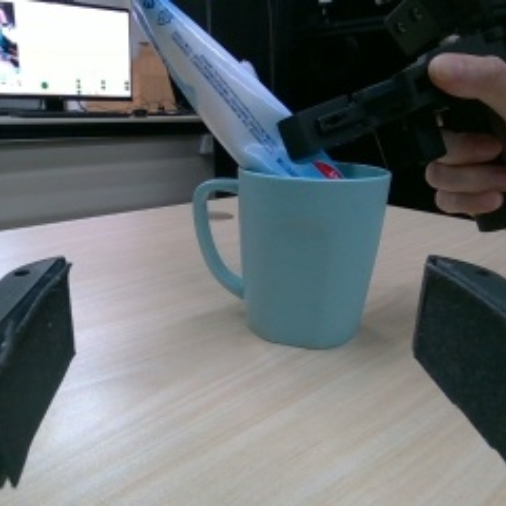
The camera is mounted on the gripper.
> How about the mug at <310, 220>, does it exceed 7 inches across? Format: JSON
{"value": false}
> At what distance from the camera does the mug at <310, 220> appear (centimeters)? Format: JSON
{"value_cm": 24.2}
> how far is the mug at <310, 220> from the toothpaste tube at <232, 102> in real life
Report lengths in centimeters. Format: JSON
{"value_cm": 8.5}
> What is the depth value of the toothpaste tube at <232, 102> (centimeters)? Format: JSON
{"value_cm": 26.7}
